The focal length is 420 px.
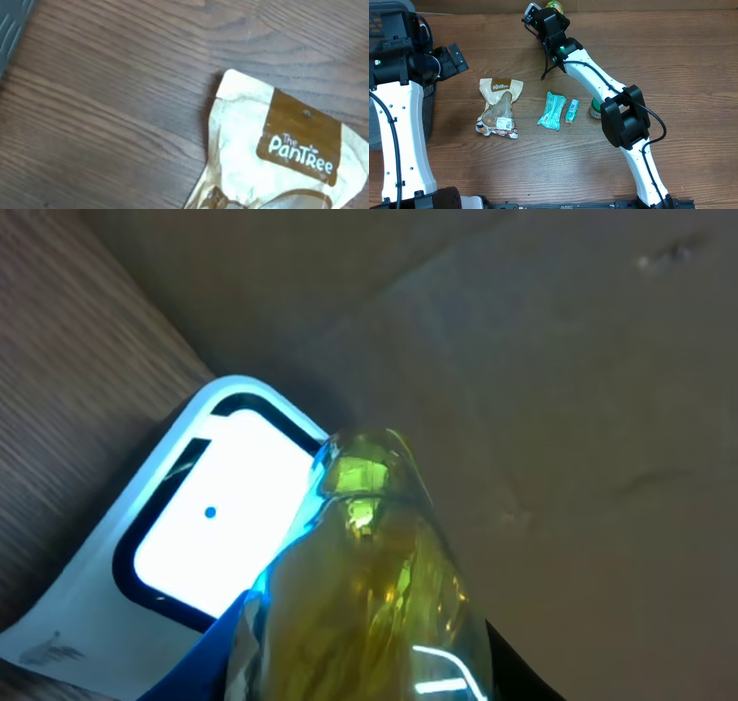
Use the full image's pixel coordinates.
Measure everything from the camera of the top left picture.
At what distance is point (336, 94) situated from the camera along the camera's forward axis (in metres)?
0.39

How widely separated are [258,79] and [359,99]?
99 mm

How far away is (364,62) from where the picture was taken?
389 mm

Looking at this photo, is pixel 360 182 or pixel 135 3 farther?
pixel 135 3

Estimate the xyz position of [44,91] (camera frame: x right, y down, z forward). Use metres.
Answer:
(-0.119, -0.011, 0.365)

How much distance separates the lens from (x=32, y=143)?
0.36 m

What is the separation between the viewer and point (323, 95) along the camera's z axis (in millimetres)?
384

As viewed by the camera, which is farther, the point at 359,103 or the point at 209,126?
the point at 359,103

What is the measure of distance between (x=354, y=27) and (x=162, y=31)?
0.18m

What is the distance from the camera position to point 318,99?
38.3cm

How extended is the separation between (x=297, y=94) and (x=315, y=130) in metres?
0.05

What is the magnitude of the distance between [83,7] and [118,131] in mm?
112

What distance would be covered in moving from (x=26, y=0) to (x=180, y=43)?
13.0 centimetres

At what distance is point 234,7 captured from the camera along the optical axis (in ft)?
1.26

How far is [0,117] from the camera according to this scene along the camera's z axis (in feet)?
1.19

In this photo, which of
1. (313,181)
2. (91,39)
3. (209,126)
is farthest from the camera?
(91,39)

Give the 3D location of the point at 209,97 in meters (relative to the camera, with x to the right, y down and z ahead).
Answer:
(0.022, -0.006, 0.376)

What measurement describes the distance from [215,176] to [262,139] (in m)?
0.05

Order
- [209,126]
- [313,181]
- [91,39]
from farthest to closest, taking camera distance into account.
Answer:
[91,39] → [209,126] → [313,181]

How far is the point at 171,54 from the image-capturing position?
37.6 centimetres

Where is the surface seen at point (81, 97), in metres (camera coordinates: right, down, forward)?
(-0.089, -0.006, 0.367)

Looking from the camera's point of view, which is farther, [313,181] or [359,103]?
[359,103]

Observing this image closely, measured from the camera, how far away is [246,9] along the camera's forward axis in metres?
0.38
